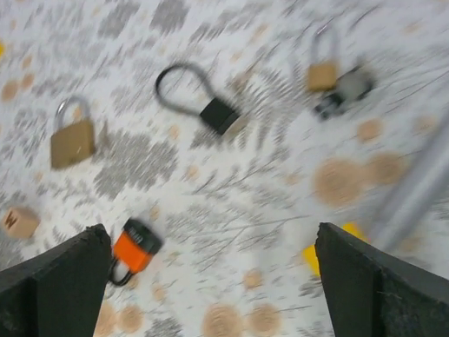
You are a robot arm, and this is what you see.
Width-wise, the small wooden block at (20, 221) comes in at 4.1 cm.
The vector from the long-shackled brass padlock at (325, 62) to the small brass padlock at (71, 141) has a length of 32.1 cm.
From where the picture was taken, the small wooden block at (20, 221) is about 47.0 cm away.
